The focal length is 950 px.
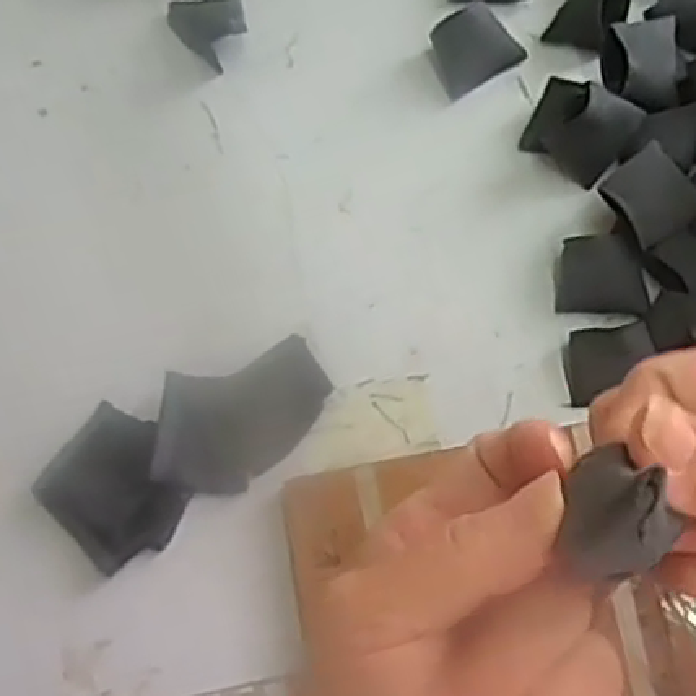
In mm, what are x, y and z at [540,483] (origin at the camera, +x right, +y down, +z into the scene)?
(42, 30, 200)

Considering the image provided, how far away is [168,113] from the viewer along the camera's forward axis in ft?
1.75

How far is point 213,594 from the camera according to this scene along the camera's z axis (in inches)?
16.86

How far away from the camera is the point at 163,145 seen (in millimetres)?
529

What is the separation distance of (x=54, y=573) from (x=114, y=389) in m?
0.09

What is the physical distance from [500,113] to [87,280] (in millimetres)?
230

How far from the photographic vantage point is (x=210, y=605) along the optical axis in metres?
0.43

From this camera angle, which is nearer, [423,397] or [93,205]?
[423,397]

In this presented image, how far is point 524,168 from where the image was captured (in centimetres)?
49.4

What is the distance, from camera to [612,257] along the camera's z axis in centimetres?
44.7

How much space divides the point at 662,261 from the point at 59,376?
29.6 cm

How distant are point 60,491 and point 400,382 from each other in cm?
16.6

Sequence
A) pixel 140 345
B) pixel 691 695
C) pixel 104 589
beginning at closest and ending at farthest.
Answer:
pixel 691 695 → pixel 104 589 → pixel 140 345

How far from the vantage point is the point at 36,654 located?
1.406 feet

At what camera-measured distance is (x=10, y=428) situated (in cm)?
47.3

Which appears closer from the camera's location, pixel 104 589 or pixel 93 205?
pixel 104 589

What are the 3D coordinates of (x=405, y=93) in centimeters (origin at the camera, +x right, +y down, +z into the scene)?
(3.2, -13.3, 51.9)

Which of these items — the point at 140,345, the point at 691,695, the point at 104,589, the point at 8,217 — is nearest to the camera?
the point at 691,695

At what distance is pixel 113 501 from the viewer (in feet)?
1.46

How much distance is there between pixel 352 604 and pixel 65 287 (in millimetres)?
346

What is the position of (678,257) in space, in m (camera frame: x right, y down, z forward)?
(0.157, -0.042, 0.440)

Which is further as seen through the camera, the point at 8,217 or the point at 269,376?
the point at 8,217

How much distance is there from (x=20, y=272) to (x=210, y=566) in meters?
0.19
